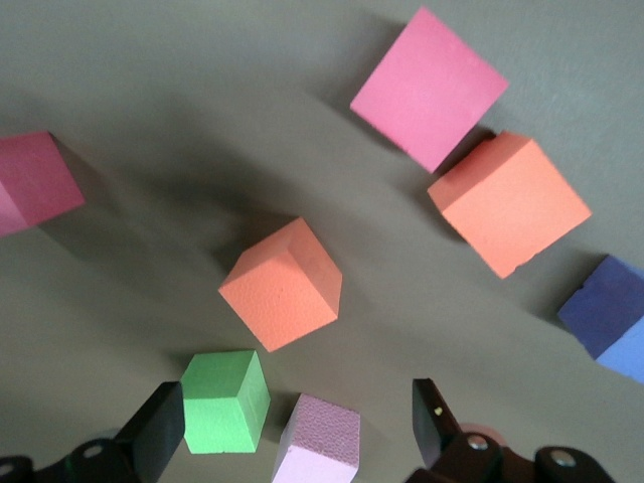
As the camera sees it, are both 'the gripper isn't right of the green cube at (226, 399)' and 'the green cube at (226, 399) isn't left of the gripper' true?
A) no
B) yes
A
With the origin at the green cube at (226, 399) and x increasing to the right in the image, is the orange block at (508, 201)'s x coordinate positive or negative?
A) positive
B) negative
A
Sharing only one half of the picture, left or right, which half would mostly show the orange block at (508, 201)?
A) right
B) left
A
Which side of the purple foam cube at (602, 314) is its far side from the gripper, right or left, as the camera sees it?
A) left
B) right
B
